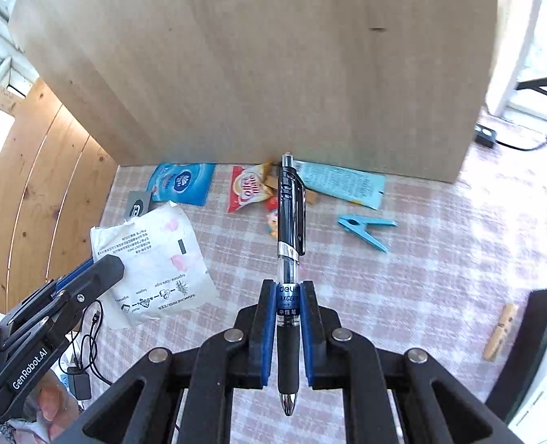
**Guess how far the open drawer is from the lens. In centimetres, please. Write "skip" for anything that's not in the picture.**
skip

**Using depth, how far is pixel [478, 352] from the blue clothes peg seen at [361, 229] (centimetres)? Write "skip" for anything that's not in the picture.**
17.2

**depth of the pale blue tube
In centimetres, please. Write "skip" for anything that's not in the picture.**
24.3

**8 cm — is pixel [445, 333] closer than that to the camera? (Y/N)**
N

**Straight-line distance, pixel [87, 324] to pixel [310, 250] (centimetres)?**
40.7

